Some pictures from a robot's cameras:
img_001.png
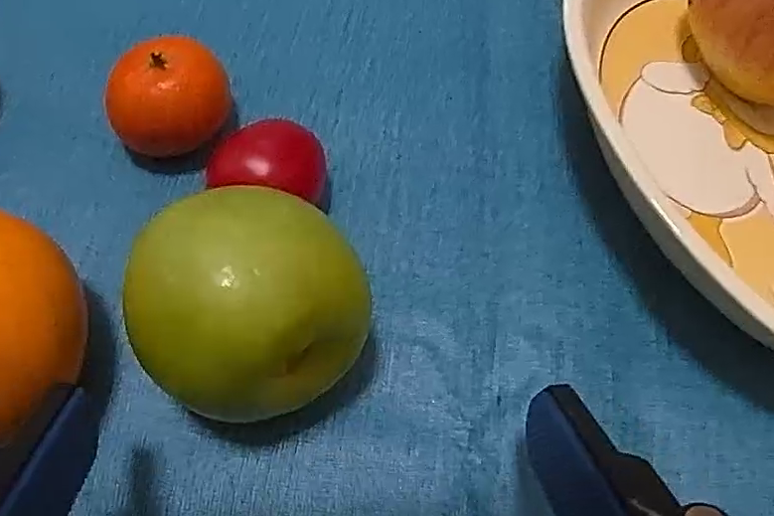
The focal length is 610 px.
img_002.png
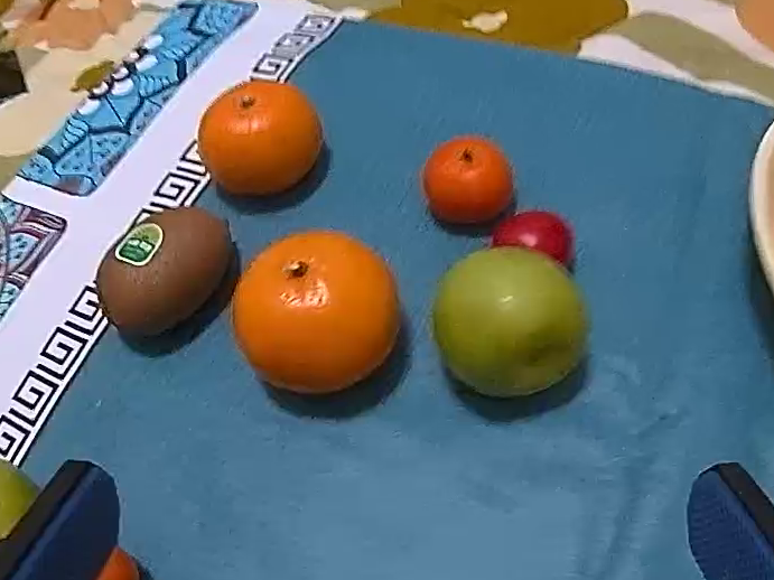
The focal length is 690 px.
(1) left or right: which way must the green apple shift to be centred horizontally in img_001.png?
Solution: right
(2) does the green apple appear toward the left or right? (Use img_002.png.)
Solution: right
